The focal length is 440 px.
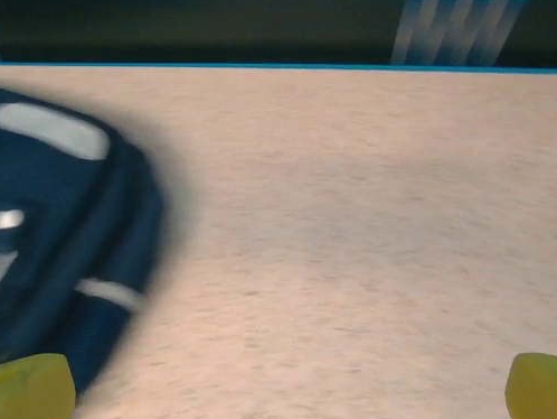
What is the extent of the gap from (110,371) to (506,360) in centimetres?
30.9

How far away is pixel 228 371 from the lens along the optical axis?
33.6 centimetres

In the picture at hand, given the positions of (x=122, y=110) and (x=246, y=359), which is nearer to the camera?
(x=246, y=359)

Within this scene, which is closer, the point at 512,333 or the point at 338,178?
the point at 512,333

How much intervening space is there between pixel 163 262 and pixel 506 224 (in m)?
0.32

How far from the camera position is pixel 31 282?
0.990 feet

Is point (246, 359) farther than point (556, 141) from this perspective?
No

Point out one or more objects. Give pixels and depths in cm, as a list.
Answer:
- backpack (25, 244): 31.2 cm

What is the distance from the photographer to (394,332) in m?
0.35

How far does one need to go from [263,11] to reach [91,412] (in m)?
0.43

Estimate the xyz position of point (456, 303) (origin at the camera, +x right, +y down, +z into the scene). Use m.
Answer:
(0.150, 0.079, 0.365)

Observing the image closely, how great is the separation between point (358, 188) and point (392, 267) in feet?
0.29

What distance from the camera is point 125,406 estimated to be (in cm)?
32.2

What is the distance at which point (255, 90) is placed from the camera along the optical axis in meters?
0.51

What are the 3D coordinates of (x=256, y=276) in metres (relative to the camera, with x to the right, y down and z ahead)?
(-0.019, 0.058, 0.379)

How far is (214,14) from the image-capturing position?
0.50 meters

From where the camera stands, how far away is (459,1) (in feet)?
1.57

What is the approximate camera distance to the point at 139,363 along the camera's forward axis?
339 millimetres
